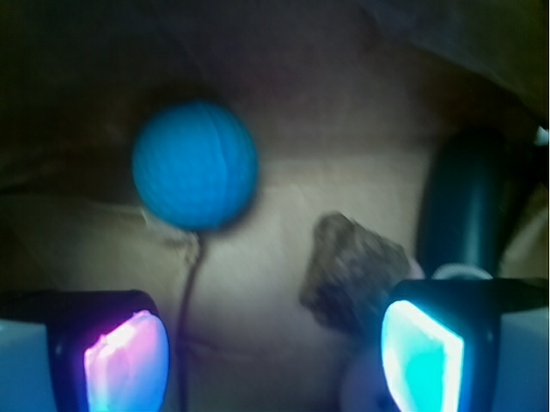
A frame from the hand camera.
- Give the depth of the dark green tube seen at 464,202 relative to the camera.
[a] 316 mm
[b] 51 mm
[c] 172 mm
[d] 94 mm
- [d]
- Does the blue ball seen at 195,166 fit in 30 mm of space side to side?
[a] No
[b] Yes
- [a]
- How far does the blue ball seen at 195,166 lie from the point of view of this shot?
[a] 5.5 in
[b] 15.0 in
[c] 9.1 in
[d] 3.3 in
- [d]
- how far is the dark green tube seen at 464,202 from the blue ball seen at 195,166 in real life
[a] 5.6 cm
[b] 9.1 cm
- [b]
